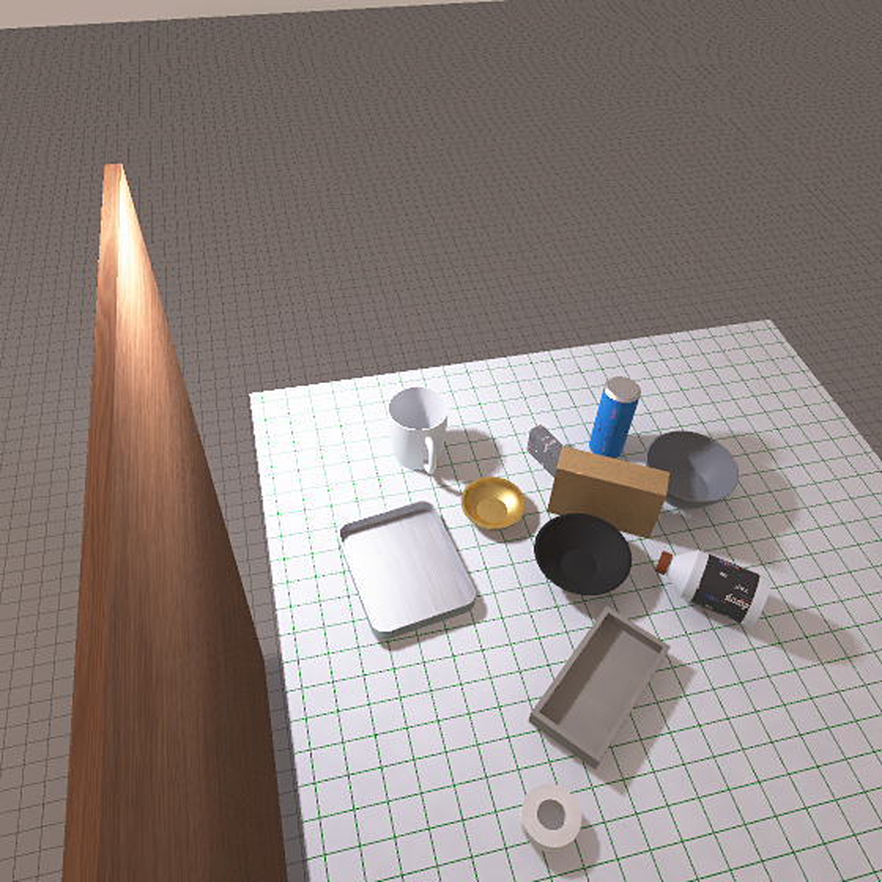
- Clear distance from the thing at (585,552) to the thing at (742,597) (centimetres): 3.2
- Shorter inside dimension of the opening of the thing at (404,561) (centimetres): 13.9
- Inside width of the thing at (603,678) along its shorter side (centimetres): 7.9
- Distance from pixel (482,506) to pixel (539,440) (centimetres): 13.4
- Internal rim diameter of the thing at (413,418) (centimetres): 8.6
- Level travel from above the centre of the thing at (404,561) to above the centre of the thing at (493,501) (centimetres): 16.0
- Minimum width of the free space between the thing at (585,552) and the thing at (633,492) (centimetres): 1.0
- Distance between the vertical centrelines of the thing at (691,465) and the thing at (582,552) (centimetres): 22.3
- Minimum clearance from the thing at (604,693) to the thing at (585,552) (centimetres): 1.6
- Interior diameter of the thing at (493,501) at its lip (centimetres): 8.5
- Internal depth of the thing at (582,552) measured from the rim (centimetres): 3.1
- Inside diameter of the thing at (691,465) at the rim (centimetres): 13.0
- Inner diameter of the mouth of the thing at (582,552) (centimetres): 12.4
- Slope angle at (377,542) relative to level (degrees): 0
